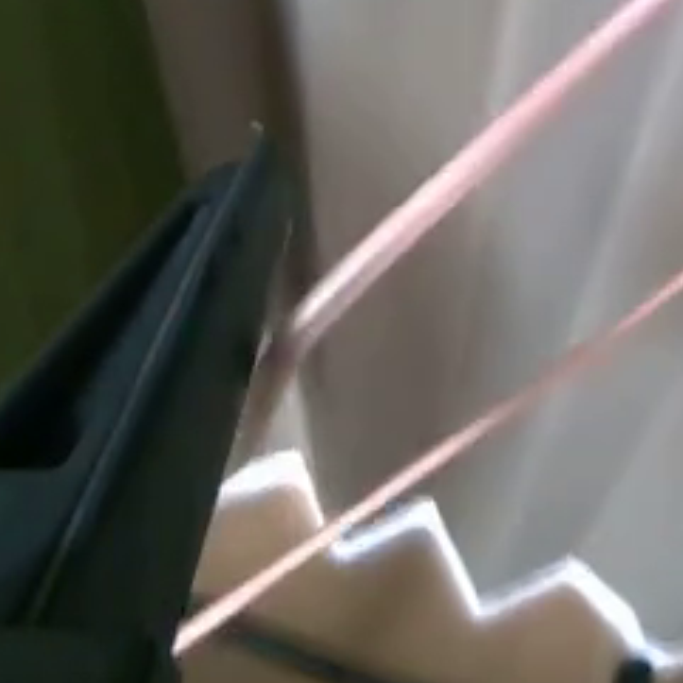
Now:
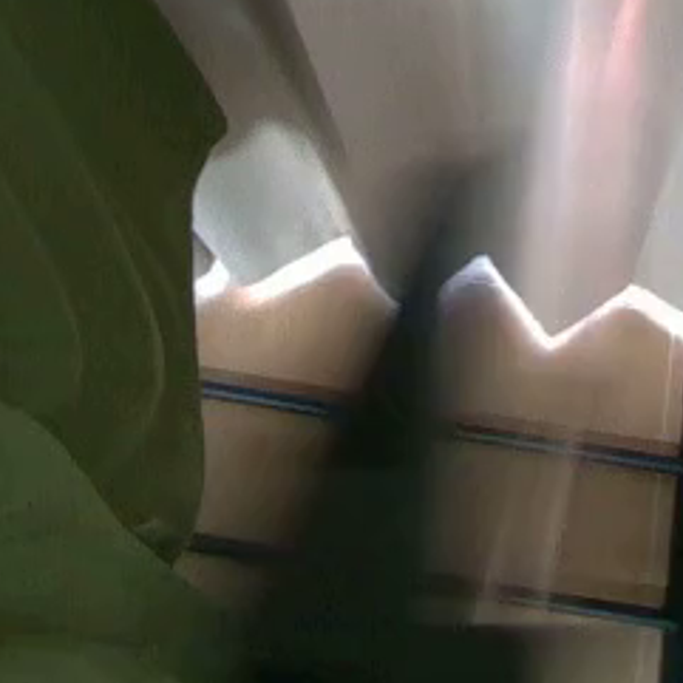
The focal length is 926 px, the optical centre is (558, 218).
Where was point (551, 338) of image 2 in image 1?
[481, 603]
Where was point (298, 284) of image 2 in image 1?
[238, 493]
